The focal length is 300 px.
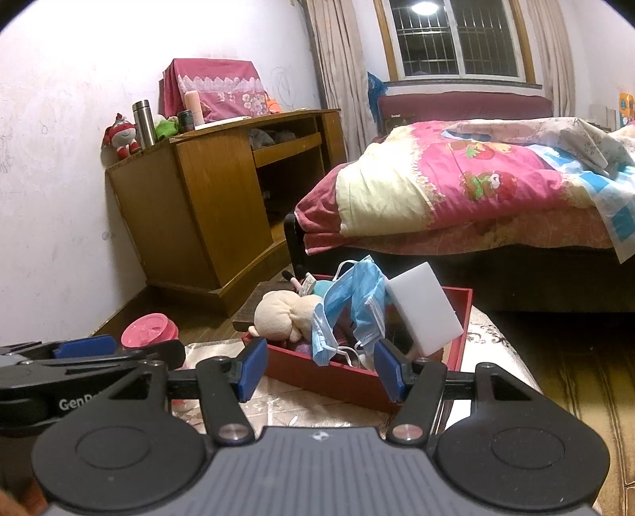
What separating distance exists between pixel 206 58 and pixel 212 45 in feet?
0.841

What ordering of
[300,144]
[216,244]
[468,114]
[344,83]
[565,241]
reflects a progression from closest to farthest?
[565,241] < [216,244] < [300,144] < [468,114] < [344,83]

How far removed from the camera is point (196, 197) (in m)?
0.800

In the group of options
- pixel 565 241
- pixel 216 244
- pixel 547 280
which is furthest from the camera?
pixel 216 244

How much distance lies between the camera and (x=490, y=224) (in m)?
0.479

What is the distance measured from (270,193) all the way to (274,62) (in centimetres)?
116.6

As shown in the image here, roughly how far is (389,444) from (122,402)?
65 millimetres

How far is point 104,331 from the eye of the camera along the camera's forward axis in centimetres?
91.0

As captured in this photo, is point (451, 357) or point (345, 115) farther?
point (345, 115)

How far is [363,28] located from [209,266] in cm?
282.4

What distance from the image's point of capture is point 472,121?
0.793 meters

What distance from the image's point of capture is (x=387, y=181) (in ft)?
1.739

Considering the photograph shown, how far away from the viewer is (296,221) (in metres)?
0.619

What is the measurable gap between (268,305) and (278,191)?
4.667ft

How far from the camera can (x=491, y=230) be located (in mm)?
479

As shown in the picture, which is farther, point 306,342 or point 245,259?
point 245,259

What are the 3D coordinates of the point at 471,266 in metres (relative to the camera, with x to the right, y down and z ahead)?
(0.296, -0.019, 0.530)

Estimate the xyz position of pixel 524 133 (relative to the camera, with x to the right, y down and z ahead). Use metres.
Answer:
(0.489, -0.343, 0.525)

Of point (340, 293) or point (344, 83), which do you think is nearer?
point (340, 293)

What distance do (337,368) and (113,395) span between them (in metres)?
0.278

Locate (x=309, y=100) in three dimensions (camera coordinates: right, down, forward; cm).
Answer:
(-10.4, -163.0, 238.9)

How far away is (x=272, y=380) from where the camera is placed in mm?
405

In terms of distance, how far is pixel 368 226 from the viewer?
54.1 centimetres
